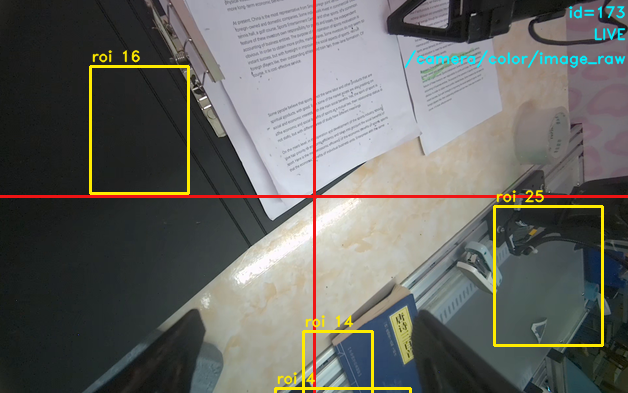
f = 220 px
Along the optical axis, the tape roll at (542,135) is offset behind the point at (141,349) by 231 mm.
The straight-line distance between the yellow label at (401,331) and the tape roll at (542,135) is 415 mm.
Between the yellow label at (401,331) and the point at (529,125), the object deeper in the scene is the point at (529,125).
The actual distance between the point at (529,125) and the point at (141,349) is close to 655 mm.
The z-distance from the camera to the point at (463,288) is 414 mm.
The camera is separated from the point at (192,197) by 204 mm.
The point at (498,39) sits 390 mm from the camera.
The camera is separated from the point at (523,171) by 472 mm.
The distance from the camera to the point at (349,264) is 299 mm.
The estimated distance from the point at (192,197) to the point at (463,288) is 467 mm.
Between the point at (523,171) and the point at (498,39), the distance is 248 mm.
